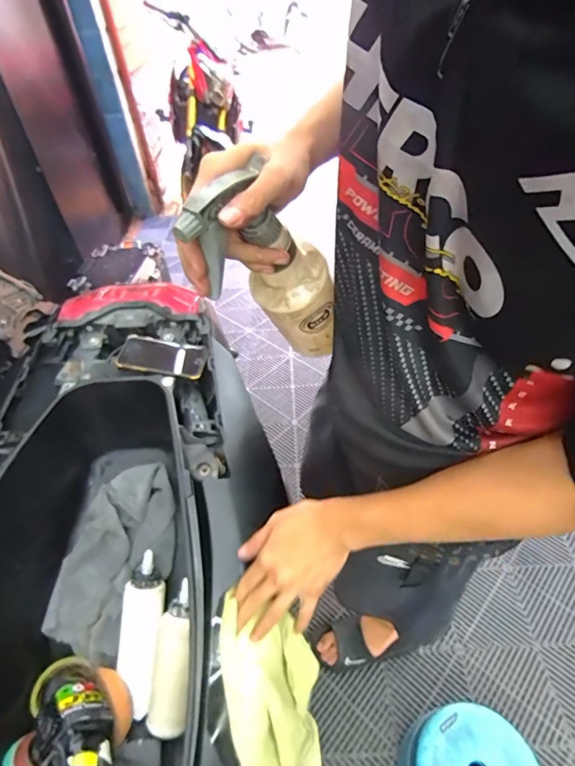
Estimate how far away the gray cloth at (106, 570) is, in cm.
67.3
